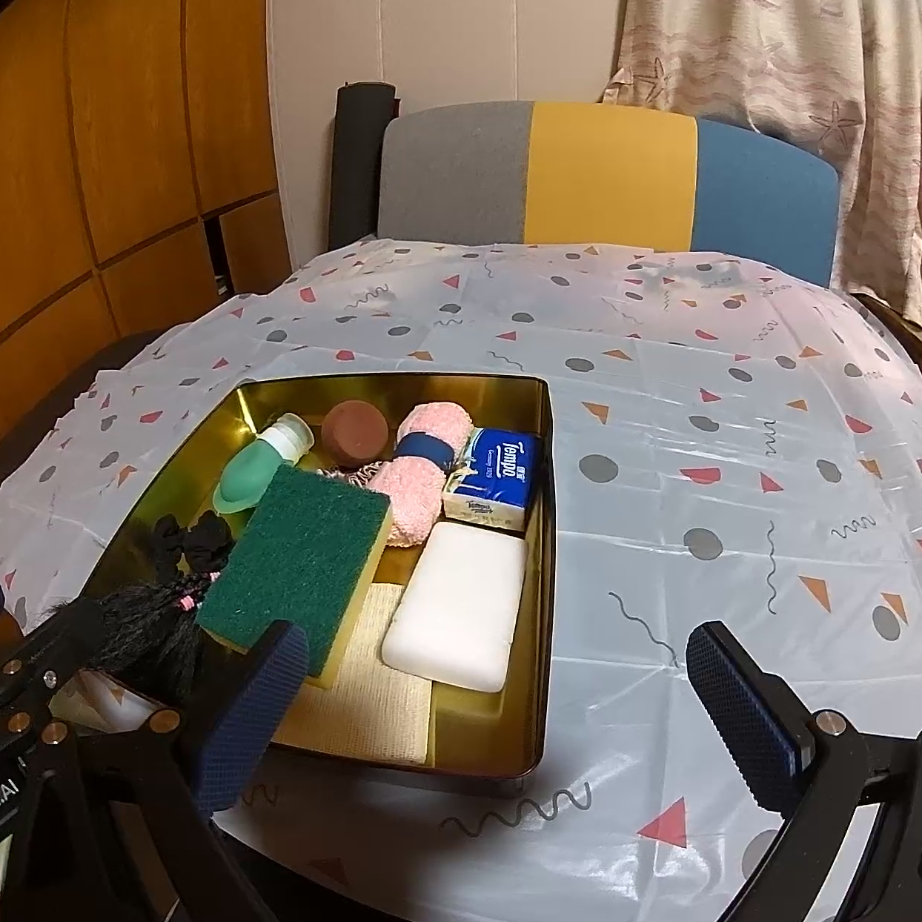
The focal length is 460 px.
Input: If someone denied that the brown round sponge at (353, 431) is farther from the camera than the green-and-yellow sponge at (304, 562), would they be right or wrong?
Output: Wrong
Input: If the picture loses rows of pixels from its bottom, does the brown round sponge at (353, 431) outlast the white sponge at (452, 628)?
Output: Yes
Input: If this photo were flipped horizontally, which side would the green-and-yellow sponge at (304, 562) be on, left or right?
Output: Right
